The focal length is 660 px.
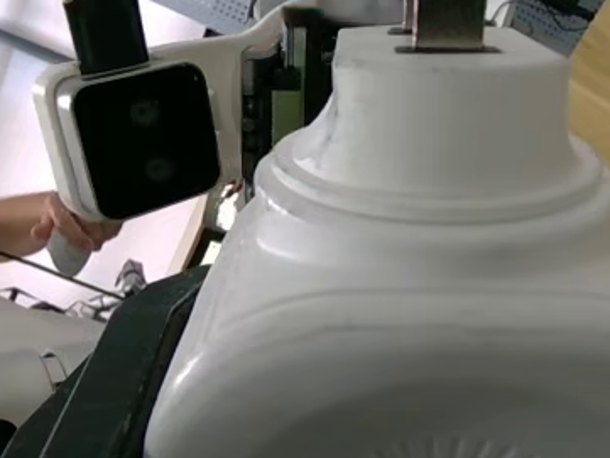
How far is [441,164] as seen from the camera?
60 mm

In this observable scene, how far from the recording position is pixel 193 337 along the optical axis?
0.066 metres

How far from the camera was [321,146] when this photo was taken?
0.224 feet

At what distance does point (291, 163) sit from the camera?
0.231 ft

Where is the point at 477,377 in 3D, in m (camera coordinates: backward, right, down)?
(-0.057, 0.015, 0.013)

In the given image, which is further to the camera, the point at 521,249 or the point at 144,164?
the point at 144,164

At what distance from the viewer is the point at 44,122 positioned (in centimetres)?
18.8

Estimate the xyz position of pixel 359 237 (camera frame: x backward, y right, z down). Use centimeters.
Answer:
(-6.1, 0.5, 0.1)

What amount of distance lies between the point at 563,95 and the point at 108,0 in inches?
5.89

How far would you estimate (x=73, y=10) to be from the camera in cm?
17.8

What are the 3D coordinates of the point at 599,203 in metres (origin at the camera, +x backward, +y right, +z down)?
(-0.063, 0.029, -0.002)

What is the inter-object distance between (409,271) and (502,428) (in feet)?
0.054

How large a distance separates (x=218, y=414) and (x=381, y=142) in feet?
0.093

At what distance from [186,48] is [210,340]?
0.150 metres

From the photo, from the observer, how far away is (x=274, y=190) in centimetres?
7.0

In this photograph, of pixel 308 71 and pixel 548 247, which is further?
pixel 308 71

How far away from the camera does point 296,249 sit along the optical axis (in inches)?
2.55

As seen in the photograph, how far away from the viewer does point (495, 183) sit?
2.38 inches

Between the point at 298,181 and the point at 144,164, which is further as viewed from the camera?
the point at 144,164

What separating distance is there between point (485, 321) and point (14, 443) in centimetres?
4.8
